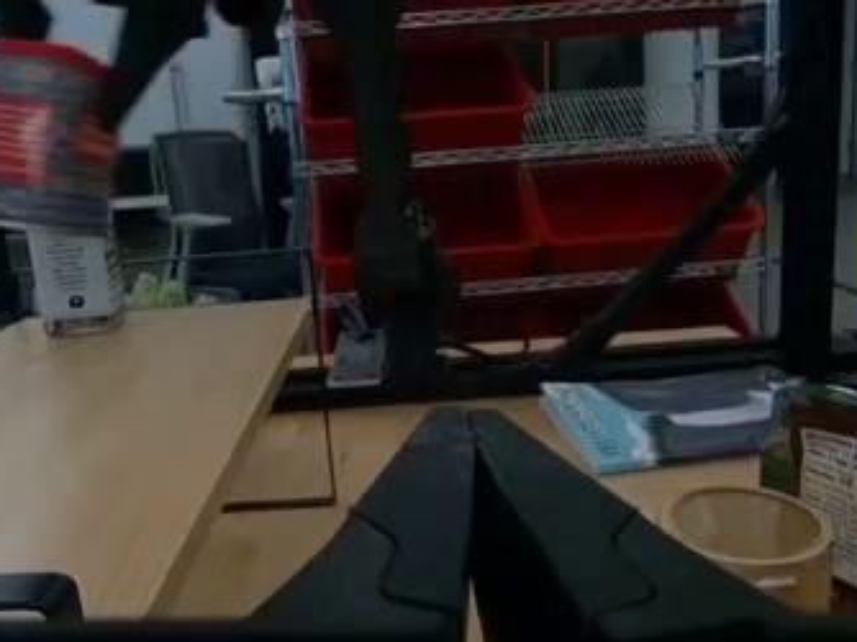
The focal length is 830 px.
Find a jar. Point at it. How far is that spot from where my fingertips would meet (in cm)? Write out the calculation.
Where the fingertips would meet: pixel (478, 452), depth ≈ 11.0 cm
Jar: pixel (47, 127), depth ≈ 37.6 cm
Forward = object depth − fingertip depth = 37.6 − 11.0 = 26.6 cm
Right of the fingertips ≈ -17.1 cm
Down from the fingertips ≈ -10.0 cm
Straight-line distance = √(forward² + right² + down²) = √(26.6² + (-17.1)² + (-10.0)²) = 33.2 cm
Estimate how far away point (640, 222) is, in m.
2.207
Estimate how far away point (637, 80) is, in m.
2.195
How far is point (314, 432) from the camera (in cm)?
70.7
